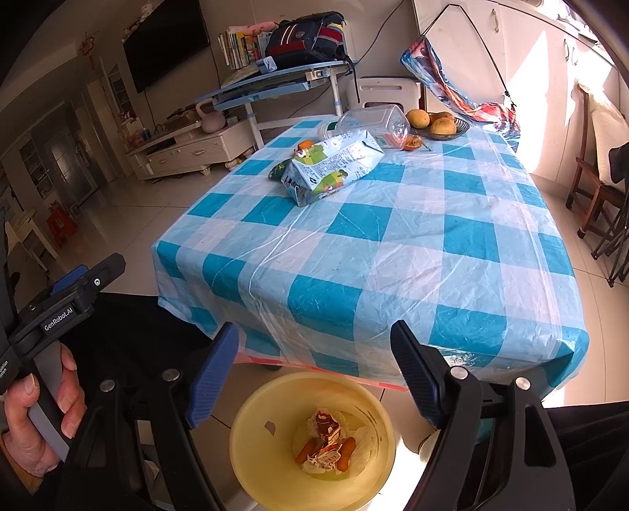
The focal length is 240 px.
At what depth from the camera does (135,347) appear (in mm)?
272

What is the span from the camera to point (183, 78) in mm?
1367

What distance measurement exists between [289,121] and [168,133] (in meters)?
1.032

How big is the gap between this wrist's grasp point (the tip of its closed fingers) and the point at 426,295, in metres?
0.084

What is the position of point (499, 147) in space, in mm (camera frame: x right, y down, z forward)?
(340, -213, 308)

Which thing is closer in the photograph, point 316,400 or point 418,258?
point 418,258

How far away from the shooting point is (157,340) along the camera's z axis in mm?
322

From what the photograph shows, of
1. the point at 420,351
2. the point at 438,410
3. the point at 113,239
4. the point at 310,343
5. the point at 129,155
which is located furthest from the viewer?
the point at 129,155

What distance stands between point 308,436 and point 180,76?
2463 millimetres

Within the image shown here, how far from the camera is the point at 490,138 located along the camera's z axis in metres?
0.339

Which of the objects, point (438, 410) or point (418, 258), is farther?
point (418, 258)

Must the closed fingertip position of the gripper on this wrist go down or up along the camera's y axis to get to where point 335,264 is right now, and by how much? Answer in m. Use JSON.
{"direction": "up", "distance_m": 0.036}

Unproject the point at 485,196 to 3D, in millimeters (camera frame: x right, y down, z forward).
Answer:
(200, -78, 223)

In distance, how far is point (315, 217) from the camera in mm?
250

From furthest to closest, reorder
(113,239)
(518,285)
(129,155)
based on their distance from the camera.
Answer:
1. (129,155)
2. (113,239)
3. (518,285)

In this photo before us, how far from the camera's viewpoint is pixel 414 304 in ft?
0.509

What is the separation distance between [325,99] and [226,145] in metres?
0.681

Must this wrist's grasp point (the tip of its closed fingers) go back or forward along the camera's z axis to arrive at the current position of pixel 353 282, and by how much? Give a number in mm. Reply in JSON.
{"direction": "forward", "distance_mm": 52}

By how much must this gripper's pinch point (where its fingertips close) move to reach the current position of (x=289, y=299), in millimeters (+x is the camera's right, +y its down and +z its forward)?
(-21, -8, 59)

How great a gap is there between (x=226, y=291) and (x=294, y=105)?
1508 mm

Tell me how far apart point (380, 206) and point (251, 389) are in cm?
53.2

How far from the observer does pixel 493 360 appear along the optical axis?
128 mm

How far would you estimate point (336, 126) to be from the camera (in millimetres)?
344

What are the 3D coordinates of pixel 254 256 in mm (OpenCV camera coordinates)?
(-57, -6, 221)

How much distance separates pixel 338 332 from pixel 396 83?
1159mm

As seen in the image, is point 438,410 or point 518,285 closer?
point 438,410

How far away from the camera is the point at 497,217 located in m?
0.197
